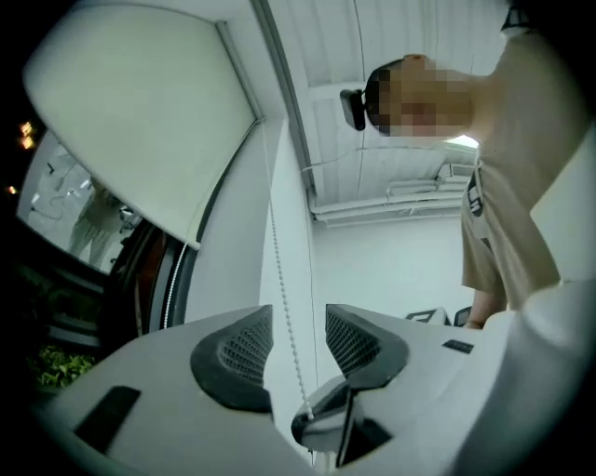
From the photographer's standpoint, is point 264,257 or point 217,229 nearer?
point 264,257

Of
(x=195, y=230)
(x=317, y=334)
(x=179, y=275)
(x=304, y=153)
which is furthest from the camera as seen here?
(x=304, y=153)

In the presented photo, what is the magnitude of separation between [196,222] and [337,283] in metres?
1.71

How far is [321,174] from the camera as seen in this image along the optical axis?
1.52 m

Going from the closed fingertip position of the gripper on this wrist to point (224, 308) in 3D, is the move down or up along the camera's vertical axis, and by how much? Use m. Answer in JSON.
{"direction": "down", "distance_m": 0.109}

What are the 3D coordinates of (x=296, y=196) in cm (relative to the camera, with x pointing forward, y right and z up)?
(94.0, -1.9, 27.9)

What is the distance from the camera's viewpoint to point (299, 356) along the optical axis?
1.565 feet

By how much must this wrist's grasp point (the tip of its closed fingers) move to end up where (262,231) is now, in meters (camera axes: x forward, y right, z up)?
(0.248, -0.104, 0.068)

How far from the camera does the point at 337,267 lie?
6.038ft

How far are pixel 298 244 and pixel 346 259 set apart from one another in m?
1.31

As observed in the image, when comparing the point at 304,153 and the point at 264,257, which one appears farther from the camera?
the point at 304,153

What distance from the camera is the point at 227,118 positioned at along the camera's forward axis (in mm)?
541

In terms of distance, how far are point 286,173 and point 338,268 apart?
147.9 centimetres

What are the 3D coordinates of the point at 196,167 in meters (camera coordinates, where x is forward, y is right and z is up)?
(0.387, -0.349, 0.237)

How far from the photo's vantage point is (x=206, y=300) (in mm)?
302

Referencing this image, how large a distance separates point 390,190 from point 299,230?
4.699 feet

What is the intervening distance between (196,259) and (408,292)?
2.14 meters

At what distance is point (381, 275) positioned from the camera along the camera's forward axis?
5.476 ft

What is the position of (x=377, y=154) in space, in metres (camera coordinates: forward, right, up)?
(1.425, 0.937, 0.994)

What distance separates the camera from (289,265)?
528 millimetres

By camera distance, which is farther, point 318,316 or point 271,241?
point 318,316

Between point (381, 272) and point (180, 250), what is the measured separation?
2009 millimetres

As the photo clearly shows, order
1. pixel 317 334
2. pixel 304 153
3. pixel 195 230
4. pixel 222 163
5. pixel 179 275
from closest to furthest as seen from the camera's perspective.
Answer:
pixel 179 275 → pixel 195 230 → pixel 222 163 → pixel 317 334 → pixel 304 153

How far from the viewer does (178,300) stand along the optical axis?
0.941 feet

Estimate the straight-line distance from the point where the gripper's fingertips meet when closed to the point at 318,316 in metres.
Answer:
1.30

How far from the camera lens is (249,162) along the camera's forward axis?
574 millimetres

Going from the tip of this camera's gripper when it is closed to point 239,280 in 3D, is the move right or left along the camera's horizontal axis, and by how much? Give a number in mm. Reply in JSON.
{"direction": "left", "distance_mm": 146}
